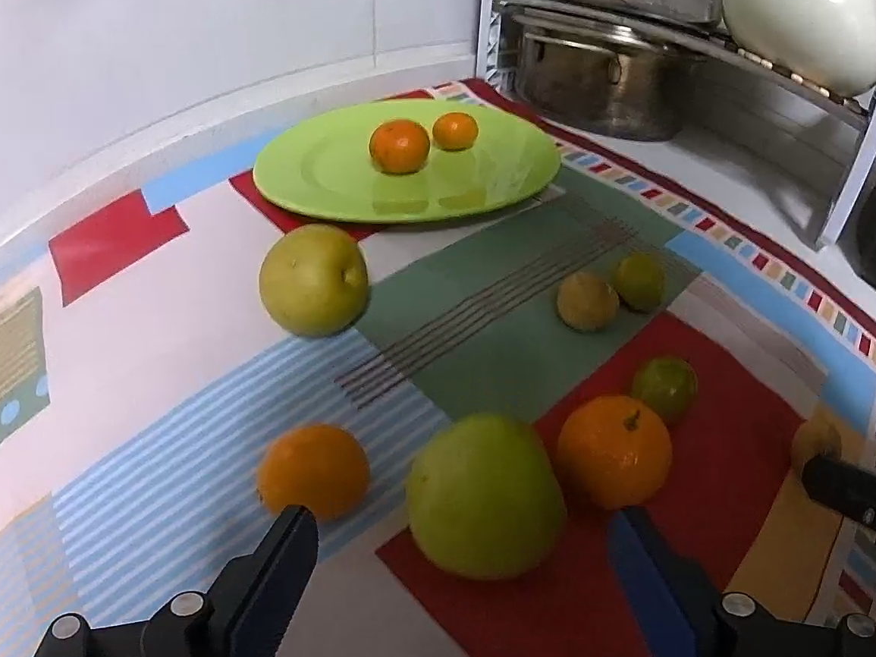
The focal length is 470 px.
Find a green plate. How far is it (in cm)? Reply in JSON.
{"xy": [317, 177], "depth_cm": 29.4}
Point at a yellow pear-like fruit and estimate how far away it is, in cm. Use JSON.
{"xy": [313, 289], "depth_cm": 17.8}
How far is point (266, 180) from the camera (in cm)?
26.8
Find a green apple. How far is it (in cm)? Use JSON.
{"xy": [484, 495], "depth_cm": 11.8}
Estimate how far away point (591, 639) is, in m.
0.131
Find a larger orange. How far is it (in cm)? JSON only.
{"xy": [616, 451], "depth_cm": 14.1}
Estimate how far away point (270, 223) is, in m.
0.268
